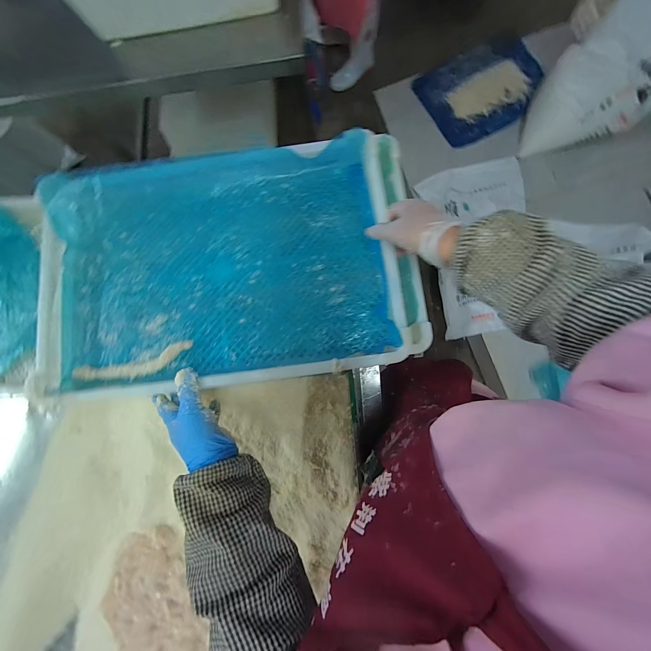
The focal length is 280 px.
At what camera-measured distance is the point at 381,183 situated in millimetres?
478

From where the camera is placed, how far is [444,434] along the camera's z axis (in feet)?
0.878

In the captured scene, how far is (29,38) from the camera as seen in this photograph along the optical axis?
0.901 m

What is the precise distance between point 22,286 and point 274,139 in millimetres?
1208

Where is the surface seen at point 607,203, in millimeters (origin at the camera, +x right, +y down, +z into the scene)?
(1329, -576, 1334)

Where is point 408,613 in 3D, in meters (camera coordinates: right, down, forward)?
(0.053, 0.183, 0.180)

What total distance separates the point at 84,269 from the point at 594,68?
181.1 centimetres

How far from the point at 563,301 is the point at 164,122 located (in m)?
1.550

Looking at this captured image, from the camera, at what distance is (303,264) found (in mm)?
489

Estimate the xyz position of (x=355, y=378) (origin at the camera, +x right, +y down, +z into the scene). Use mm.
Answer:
(61, 109, 579)

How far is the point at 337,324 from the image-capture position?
467 mm

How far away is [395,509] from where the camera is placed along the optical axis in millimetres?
245

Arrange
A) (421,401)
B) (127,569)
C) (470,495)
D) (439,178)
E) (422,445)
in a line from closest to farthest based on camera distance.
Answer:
(470,495) < (422,445) < (421,401) < (127,569) < (439,178)

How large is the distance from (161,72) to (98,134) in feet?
2.098

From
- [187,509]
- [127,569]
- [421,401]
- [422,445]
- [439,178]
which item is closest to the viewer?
[422,445]

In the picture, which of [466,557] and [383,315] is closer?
[466,557]

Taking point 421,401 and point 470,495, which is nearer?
point 470,495

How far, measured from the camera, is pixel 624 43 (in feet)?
3.270

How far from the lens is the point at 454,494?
213 millimetres

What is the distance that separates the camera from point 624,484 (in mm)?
149

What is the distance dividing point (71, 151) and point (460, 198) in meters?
2.346

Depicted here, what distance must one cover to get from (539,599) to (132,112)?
1995 mm

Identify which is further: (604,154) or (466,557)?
(604,154)
